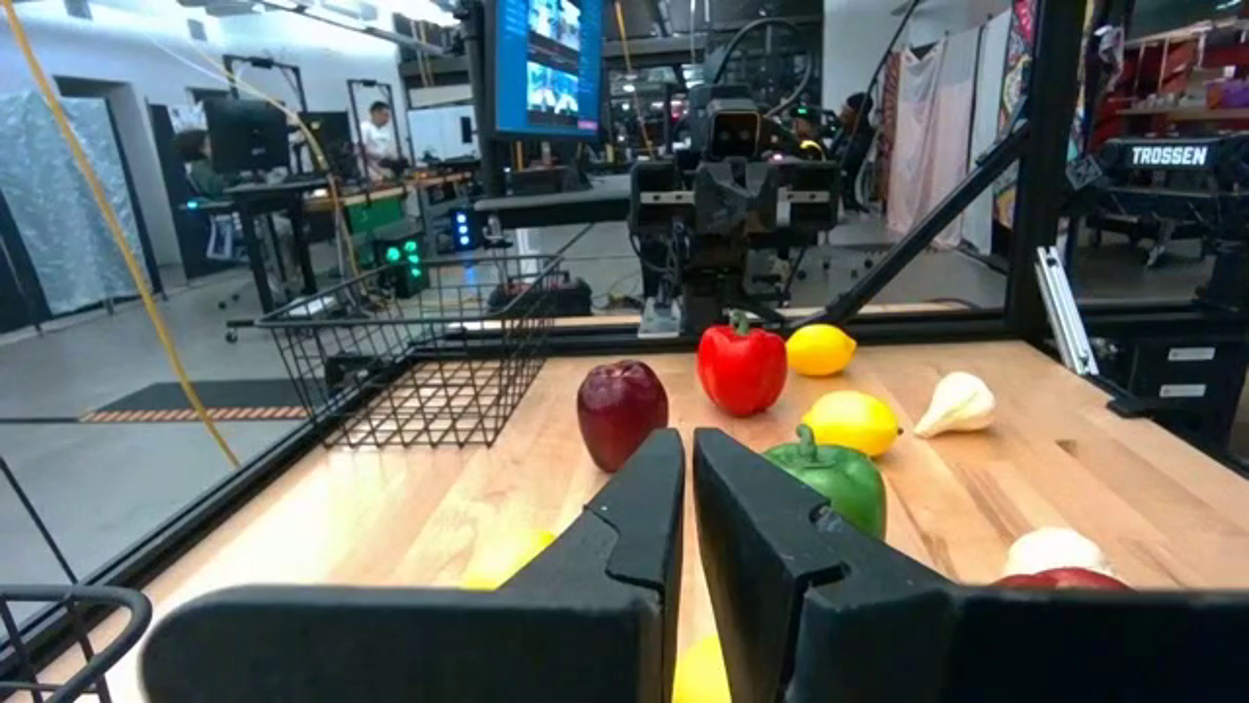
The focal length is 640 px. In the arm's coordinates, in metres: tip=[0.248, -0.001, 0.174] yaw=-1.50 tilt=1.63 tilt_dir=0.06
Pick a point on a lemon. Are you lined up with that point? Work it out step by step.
Lemon: at (851, 420)
Where the gripper would land if lowered straight down: below the image
Error right in the image ≈ 0.146 m
Error up in the image ≈ 0.339 m
Image right, in the arm's axes = (cos(yaw), sin(yaw)) = (cos(-1.50), sin(-1.50)) = (0.071, -0.997)
Image up, in the arm's axes = (-sin(yaw), cos(yaw)) = (0.997, 0.071)
Move = error right × image right + error up × image up = 0.146 × (0.071, -0.997) + 0.339 × (0.997, 0.071) = (0.348, -0.121) m
Target = tip + move = (0.248, -0.001) + (0.348, -0.121) = (0.596, -0.122) m
Distance to move = √(0.348² + (-0.121)²) = 0.368 m
Lined up (within 0.02 m)? 0.368 ≥ 0.02, so no
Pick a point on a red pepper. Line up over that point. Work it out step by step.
Red pepper: at (744, 372)
Where the gripper would land if lowered straight down: below the image
Error right in the image ≈ 0.081 m
Error up in the image ≈ 0.421 m
Image right, in the arm's axes = (cos(yaw), sin(yaw)) = (cos(-1.50), sin(-1.50)) = (0.071, -0.997)
Image up, in the arm's axes = (-sin(yaw), cos(yaw)) = (0.997, 0.071)
Move = error right × image right + error up × image up = 0.081 × (0.071, -0.997) + 0.421 × (0.997, 0.071) = (0.425, -0.051) m
Target = tip + move = (0.248, -0.001) + (0.425, -0.051) = (0.673, -0.052) m
Distance to move = √(0.425² + (-0.051)²) = 0.428 m
Lined up already (within 0.02 m)? 0.428 ≥ 0.02, so no
